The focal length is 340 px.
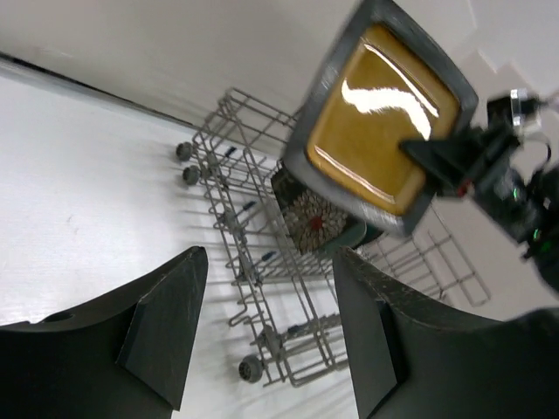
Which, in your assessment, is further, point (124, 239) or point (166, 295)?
point (124, 239)

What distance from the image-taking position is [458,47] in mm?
884

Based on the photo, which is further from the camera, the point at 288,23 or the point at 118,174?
the point at 288,23

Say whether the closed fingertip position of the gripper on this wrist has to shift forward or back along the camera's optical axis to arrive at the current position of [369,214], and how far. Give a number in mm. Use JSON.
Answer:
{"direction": "forward", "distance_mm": 219}

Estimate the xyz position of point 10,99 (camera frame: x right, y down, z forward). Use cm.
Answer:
(-35.4, -15.0, 44.0)

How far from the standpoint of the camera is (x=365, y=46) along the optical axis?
0.346 meters

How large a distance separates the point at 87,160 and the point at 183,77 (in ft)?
0.796

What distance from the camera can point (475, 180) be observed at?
1.245ft

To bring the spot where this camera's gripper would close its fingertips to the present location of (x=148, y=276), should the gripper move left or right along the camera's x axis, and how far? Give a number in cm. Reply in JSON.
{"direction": "left", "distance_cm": 3.6}

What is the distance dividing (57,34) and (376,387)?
59.9cm

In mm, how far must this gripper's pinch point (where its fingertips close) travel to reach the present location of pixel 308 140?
207

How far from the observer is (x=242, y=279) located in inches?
18.84

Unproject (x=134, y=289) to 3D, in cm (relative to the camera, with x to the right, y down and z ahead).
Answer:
(-4.1, 2.1, 9.4)

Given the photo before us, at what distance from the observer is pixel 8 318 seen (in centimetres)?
31.9

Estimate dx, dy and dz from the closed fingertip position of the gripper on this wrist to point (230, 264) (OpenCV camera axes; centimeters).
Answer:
(-7.9, 6.6, 41.1)

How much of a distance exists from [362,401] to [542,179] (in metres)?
0.413

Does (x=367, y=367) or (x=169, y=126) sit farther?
(x=169, y=126)

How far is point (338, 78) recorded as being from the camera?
13.10 inches

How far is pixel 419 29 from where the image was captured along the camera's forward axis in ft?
1.158

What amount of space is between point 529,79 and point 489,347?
98.8cm

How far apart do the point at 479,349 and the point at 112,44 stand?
619mm

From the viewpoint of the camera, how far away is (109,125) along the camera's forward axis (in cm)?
54.0

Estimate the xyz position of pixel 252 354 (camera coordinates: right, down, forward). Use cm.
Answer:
(-3.9, 19.0, 46.1)

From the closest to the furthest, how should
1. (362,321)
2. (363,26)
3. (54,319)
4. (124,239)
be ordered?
1. (54,319)
2. (362,321)
3. (363,26)
4. (124,239)

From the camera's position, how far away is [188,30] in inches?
21.40

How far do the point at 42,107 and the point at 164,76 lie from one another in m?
0.206

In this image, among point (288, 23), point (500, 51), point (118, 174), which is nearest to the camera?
point (118, 174)
